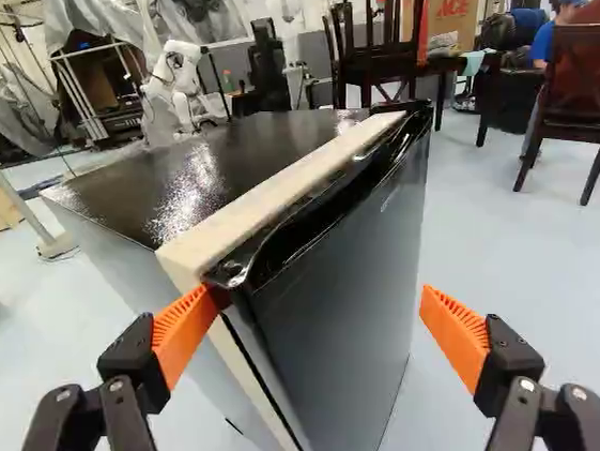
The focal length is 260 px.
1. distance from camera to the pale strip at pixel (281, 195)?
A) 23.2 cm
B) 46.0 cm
A
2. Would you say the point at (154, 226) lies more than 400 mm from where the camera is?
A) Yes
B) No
B
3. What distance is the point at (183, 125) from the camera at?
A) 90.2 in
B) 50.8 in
A
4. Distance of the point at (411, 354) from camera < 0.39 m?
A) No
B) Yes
A
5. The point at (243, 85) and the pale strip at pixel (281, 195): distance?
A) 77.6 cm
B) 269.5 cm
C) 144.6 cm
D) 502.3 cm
B
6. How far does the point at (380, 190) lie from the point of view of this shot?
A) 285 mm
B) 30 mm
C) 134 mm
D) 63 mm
A
